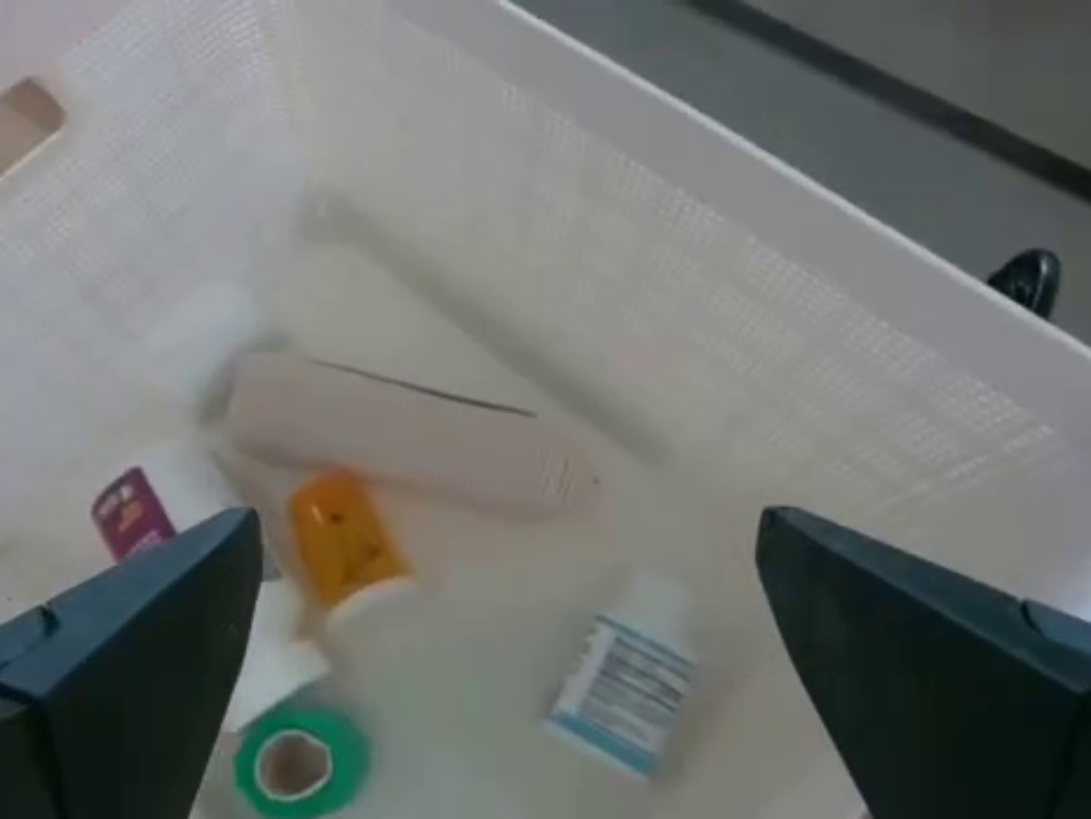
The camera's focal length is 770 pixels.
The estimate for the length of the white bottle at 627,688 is 3.5 inches.
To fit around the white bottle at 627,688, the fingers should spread 2.1 inches.
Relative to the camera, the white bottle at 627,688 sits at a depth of 14.0 inches.
